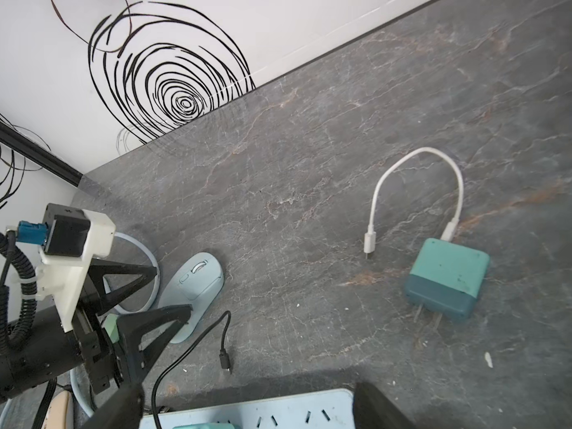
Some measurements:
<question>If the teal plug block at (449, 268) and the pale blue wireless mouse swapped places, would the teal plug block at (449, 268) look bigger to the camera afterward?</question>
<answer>no</answer>
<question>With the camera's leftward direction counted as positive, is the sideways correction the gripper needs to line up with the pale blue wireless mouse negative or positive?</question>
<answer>positive</answer>
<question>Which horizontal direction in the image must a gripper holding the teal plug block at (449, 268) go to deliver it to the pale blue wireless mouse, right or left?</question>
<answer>left</answer>
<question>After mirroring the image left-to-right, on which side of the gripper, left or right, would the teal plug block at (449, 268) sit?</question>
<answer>left</answer>
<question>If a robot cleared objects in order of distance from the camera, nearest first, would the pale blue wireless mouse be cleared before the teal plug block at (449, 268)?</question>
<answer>no</answer>
